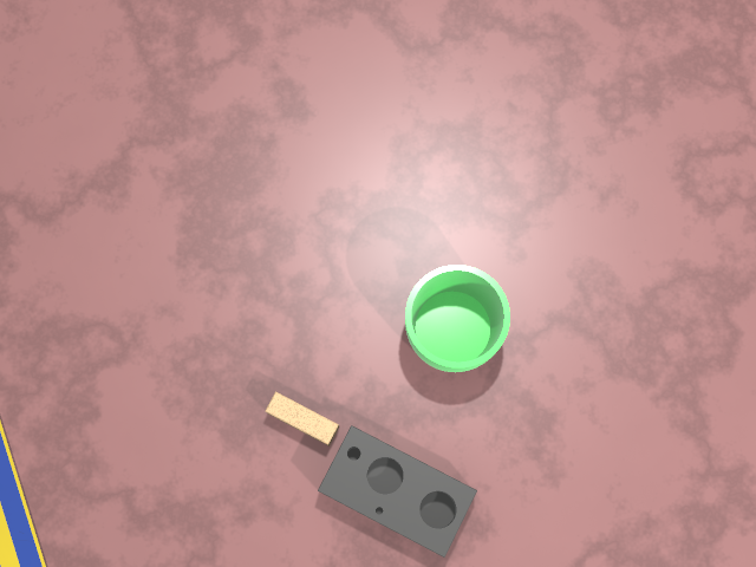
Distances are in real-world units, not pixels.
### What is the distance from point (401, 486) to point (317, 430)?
2.9 inches

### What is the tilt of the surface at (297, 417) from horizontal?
1°

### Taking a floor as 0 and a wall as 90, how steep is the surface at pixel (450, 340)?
0°

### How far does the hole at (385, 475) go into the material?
0.6 inches

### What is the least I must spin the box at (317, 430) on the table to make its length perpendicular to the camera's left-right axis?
63°

